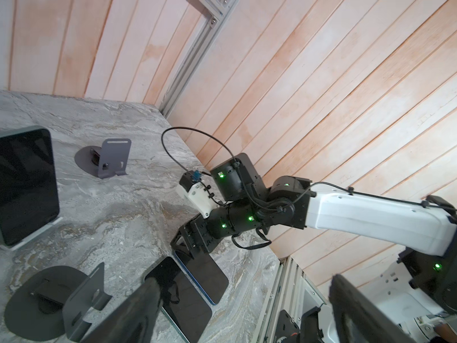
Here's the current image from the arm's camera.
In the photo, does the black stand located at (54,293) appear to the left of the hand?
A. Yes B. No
A. Yes
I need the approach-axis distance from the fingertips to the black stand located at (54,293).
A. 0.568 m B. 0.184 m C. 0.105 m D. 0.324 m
C. 0.105 m
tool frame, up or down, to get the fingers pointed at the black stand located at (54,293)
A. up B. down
B. down
